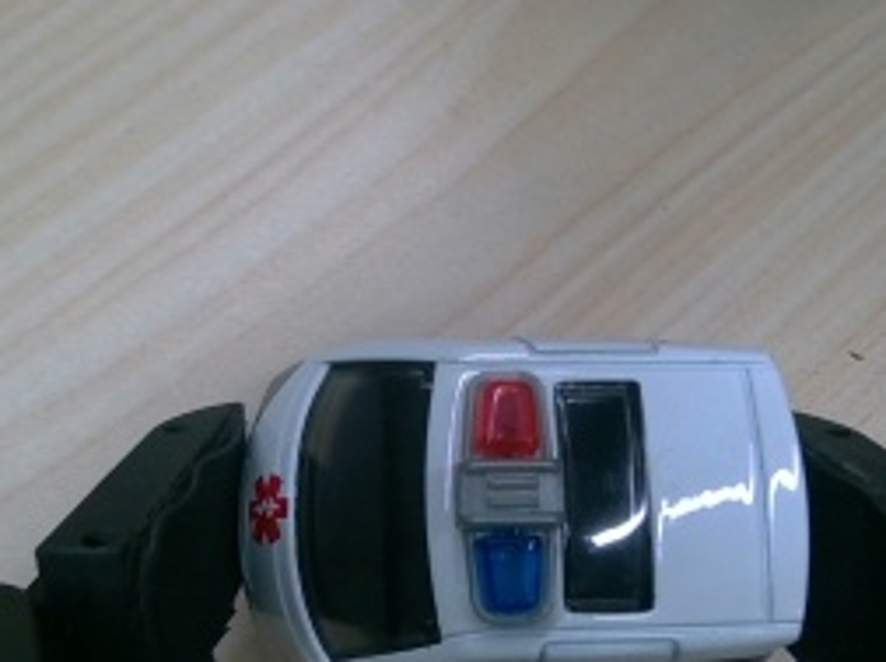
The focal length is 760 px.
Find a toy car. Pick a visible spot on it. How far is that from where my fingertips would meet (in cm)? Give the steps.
Where the fingertips would meet: at (498, 471), depth ≈ 11.4 cm
Toy car: at (523, 499), depth ≈ 6.5 cm
Forward = object depth − fingertip depth = 6.5 − 11.4 = -4.9 cm
Right of the fingertips ≈ -0.2 cm
Down from the fingertips ≈ -0.1 cm
Total distance = √(forward² + right² + down²) = √((-4.9)² + (-0.2)² + (-0.1)²) = 4.9 cm
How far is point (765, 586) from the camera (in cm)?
6.6
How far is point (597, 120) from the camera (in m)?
0.13
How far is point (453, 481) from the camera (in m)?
0.07
